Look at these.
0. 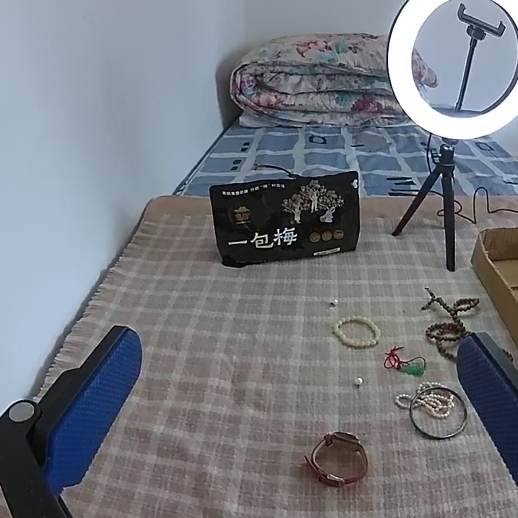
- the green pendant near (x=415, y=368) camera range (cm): 42.7
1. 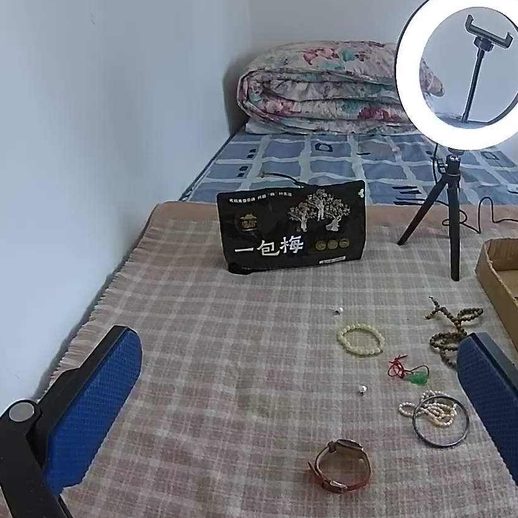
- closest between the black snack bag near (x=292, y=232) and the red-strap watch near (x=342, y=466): red-strap watch
